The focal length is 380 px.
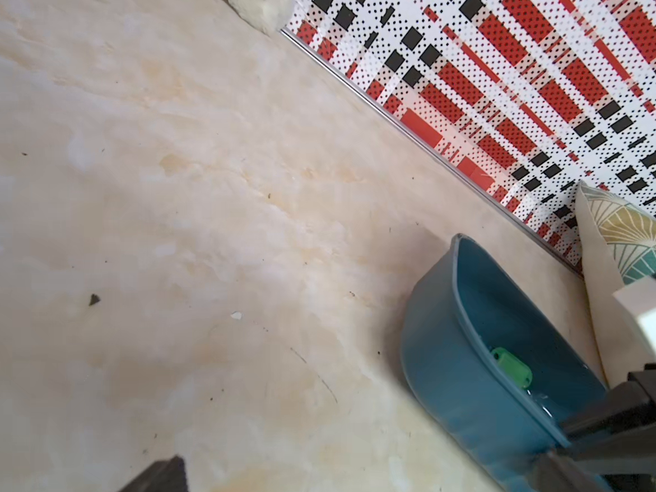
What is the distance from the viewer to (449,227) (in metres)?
0.443

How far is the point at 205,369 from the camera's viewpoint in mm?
220

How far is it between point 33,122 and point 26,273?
0.092 m

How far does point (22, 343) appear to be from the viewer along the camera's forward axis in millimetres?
183

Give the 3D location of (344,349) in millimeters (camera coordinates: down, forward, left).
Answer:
(73, 278, -13)

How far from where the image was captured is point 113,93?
277 millimetres

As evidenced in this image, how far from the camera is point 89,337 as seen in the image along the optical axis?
19.8 cm

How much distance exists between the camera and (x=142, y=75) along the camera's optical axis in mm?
299

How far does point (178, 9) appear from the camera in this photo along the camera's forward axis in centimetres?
35.8

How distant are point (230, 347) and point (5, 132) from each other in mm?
166

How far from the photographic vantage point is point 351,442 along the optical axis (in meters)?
0.245

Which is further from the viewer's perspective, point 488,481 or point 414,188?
point 414,188

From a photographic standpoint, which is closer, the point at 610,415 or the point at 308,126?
the point at 610,415

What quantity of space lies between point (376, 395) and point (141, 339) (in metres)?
0.160

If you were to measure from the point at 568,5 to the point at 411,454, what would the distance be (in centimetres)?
47.2

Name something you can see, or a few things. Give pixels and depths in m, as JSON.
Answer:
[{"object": "storage box", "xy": [429, 346], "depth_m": 0.240}]

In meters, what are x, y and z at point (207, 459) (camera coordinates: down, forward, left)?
(0.105, 0.198, 0.062)

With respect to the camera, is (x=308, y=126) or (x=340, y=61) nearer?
(x=308, y=126)
